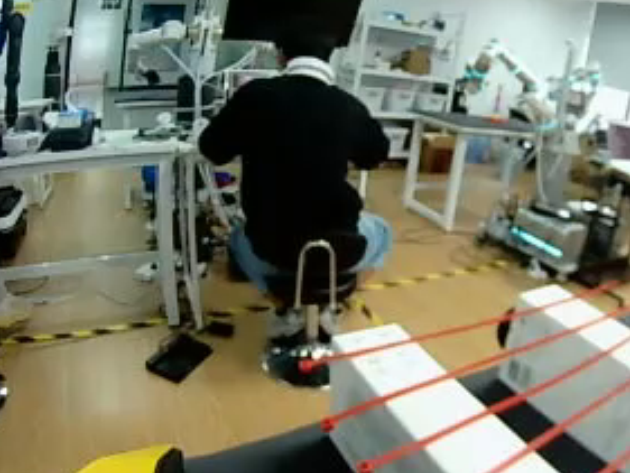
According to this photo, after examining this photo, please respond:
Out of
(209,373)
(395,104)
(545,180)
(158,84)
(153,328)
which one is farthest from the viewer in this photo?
(395,104)

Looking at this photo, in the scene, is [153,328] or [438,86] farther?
[438,86]

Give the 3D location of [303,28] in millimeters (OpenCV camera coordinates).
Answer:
(-74, -693, 1502)

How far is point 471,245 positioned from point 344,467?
2811 millimetres

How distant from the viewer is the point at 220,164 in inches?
60.86

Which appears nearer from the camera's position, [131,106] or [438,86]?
[131,106]

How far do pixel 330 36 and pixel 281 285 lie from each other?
0.843 metres

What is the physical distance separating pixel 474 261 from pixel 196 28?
2246mm

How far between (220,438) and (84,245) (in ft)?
5.959

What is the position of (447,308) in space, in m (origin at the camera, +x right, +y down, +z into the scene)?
(0.629, 0.347, 2.203)

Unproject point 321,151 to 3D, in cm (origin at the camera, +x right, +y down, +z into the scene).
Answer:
(1.4, -25.4, 142.4)

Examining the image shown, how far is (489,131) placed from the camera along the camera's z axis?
2.893 metres

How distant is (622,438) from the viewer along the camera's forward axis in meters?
0.335

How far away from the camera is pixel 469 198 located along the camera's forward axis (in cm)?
399.0

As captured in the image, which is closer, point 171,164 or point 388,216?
point 171,164

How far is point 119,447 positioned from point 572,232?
2.452 m

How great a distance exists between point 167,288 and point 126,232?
1.189 metres

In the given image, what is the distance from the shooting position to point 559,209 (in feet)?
8.718

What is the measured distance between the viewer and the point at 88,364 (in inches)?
65.22

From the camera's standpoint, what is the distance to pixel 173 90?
3.040 metres

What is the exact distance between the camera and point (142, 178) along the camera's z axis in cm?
359.0

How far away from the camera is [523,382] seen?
45.5cm

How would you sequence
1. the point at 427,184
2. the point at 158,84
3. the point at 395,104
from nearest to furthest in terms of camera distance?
the point at 158,84 < the point at 427,184 < the point at 395,104
